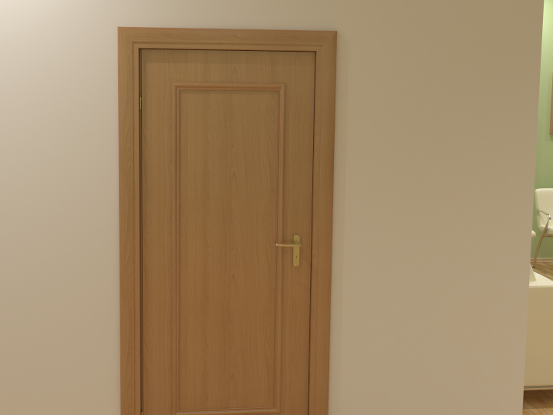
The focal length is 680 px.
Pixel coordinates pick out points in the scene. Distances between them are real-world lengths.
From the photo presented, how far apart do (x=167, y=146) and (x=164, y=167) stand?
10 cm

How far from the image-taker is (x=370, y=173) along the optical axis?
338cm

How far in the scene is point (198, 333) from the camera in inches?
132

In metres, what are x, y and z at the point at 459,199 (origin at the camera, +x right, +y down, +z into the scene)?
(0.91, -0.04, 3.48)

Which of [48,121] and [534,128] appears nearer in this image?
[48,121]

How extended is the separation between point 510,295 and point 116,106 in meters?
2.19

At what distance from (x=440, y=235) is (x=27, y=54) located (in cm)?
217

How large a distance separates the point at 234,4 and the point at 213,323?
5.05 feet

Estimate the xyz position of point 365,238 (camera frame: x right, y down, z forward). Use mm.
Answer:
(436, 153, 3426)

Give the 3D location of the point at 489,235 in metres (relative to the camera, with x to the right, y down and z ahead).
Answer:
(1.07, 0.14, 3.53)

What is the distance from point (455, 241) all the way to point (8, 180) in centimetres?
220

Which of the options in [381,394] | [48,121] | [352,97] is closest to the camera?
[48,121]

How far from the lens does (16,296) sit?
10.4ft

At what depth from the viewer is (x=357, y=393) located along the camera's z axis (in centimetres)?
354

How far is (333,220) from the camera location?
133 inches

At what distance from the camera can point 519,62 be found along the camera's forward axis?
343cm

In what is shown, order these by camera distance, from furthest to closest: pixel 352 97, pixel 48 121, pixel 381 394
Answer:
pixel 381 394, pixel 352 97, pixel 48 121

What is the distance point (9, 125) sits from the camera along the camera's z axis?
3.06 metres

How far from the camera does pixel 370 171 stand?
11.1 feet

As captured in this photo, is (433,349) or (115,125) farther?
(433,349)

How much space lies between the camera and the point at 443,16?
333 cm

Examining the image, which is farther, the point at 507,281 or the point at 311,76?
the point at 507,281

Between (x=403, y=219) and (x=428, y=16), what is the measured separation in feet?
3.26
